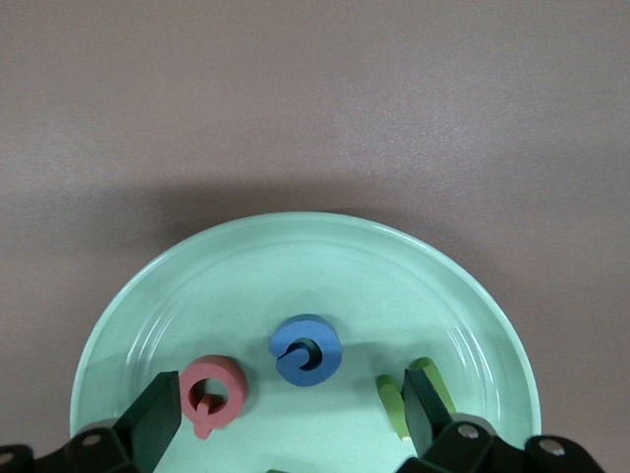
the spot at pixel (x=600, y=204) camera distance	17 centimetres
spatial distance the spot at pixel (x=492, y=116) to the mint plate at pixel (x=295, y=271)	11 centimetres
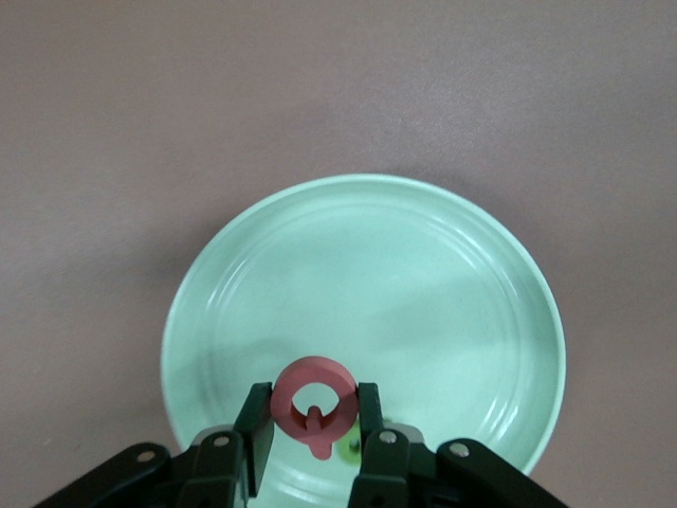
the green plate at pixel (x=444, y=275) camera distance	21 centimetres
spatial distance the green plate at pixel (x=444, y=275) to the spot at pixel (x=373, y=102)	9 centimetres
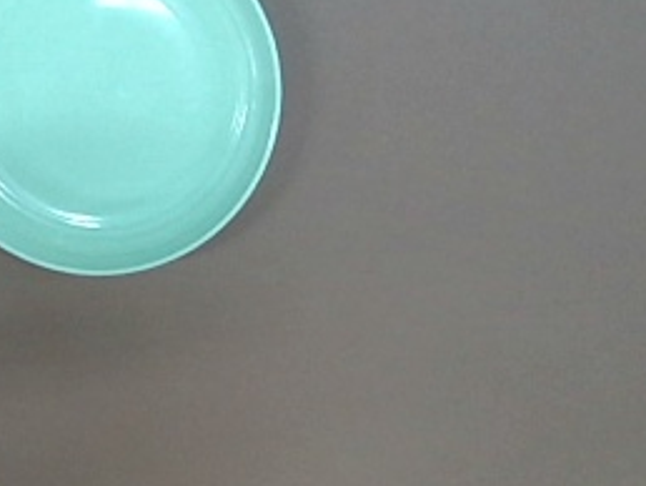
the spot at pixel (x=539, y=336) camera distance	61 centimetres
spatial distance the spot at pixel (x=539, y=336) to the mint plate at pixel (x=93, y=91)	30 centimetres
